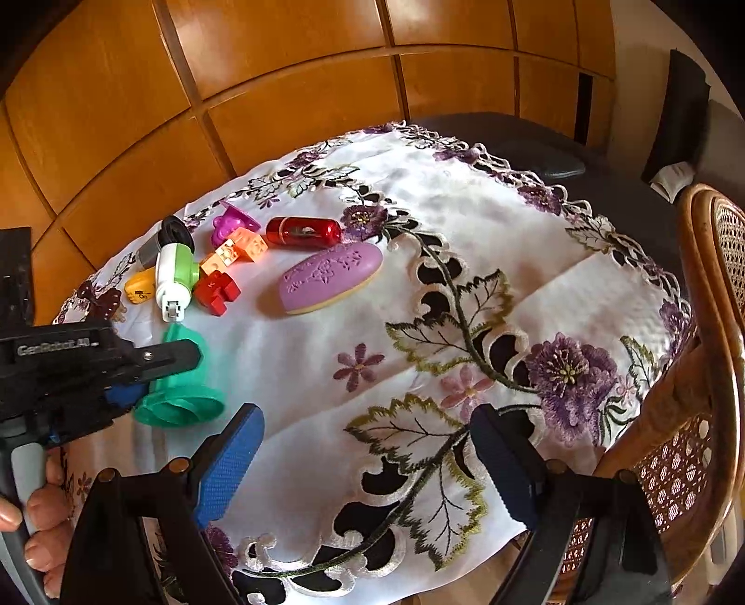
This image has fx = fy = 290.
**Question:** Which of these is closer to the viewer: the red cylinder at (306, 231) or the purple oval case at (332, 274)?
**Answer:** The purple oval case

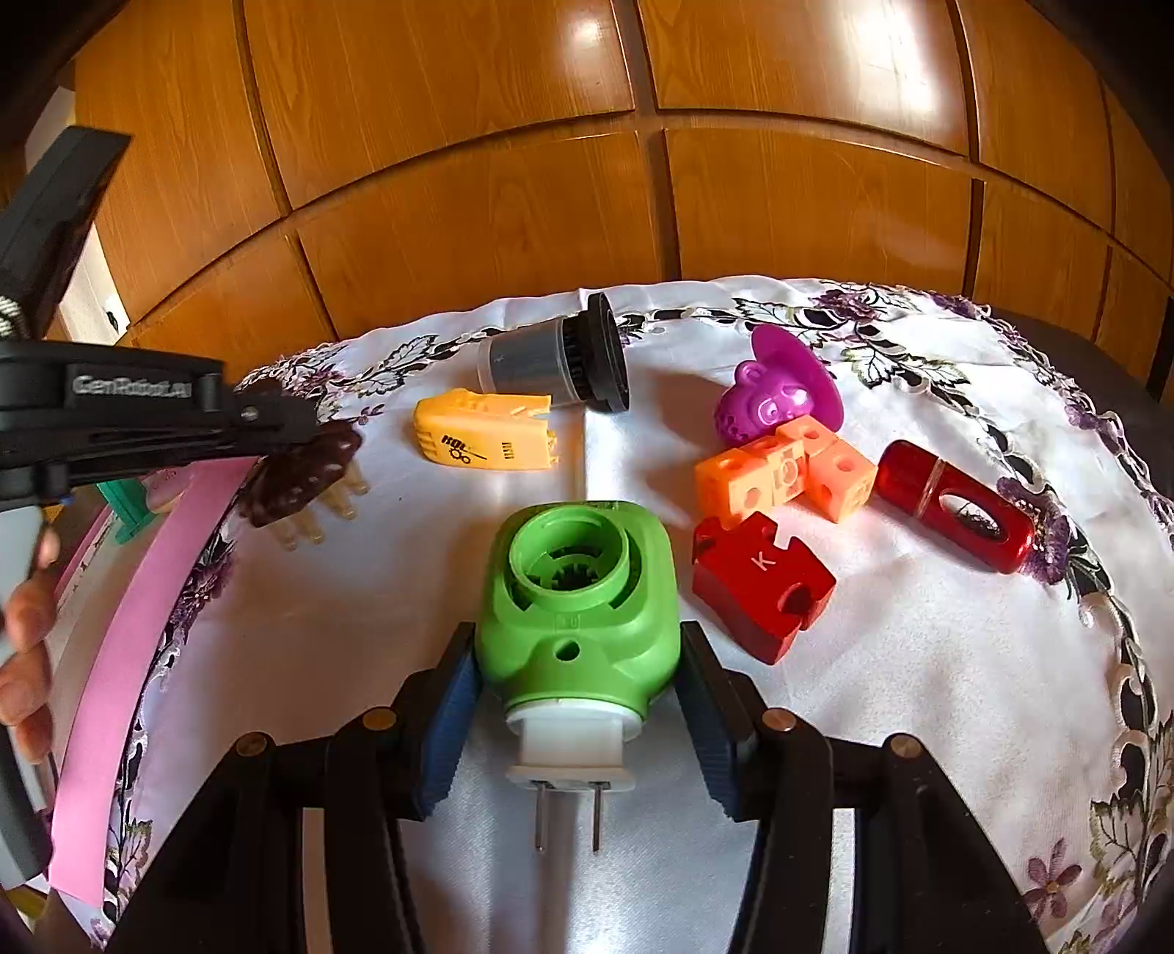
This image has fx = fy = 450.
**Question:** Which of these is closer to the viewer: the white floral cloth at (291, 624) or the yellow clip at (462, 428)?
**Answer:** The white floral cloth

